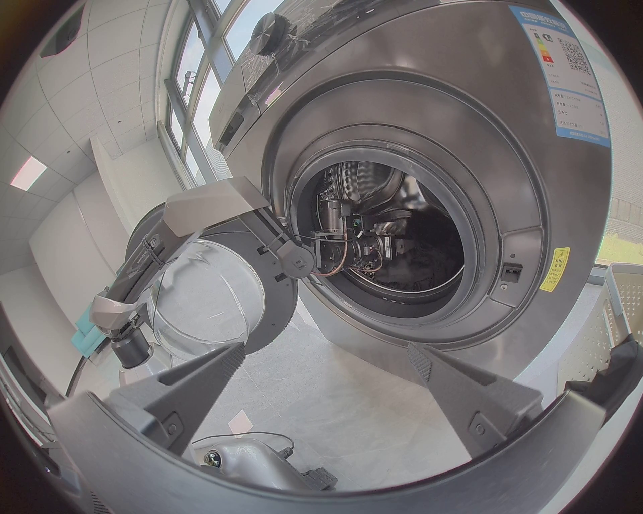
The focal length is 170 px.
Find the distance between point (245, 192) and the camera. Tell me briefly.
Looks like 223 millimeters.
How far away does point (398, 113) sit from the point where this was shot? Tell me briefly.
121 millimeters from the camera.
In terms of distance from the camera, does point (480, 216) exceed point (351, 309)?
no
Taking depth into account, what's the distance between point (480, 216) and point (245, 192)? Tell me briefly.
Around 279 millimeters.
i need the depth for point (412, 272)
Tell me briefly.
Somewhere near 389 millimeters.
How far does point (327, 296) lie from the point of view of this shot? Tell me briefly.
Estimated at 434 millimeters.
